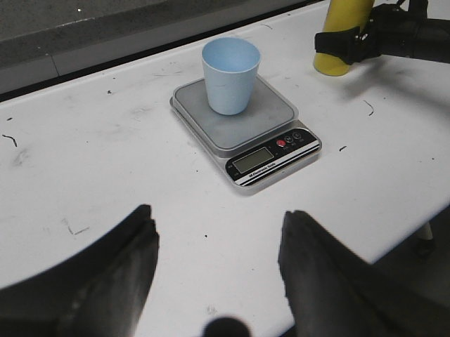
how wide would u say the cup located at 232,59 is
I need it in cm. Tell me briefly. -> I'd put it at 6.6 cm.
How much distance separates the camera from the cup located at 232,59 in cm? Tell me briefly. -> About 46.8 cm from the camera.
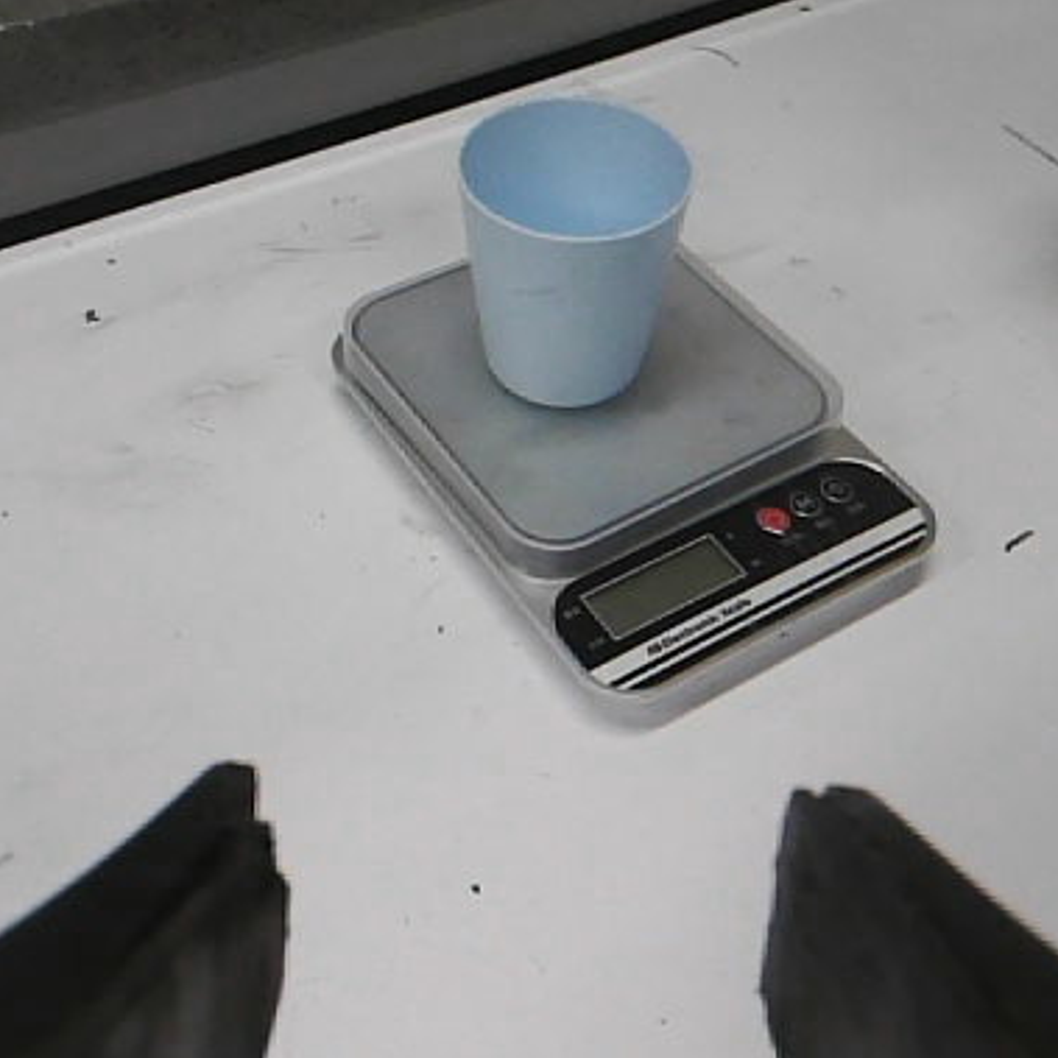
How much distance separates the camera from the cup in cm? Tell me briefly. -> About 46.7 cm from the camera.
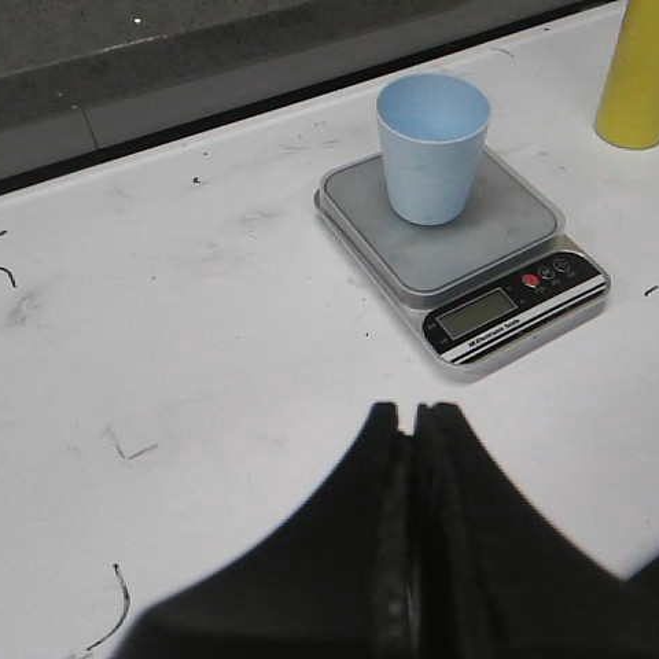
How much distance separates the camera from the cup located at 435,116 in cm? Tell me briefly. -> About 46.6 cm from the camera.
